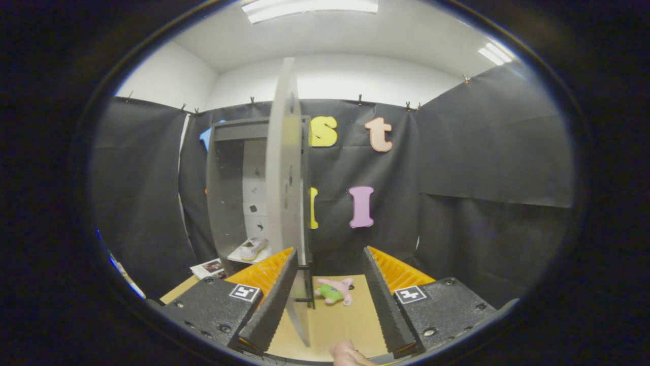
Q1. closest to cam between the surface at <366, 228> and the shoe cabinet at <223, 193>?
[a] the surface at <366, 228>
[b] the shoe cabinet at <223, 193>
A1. [b] the shoe cabinet at <223, 193>

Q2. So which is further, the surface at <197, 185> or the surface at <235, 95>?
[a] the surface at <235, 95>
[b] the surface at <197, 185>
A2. [a] the surface at <235, 95>

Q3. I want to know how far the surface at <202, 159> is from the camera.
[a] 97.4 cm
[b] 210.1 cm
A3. [a] 97.4 cm

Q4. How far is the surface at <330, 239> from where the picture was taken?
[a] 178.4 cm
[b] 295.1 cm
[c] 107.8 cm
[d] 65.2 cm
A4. [c] 107.8 cm

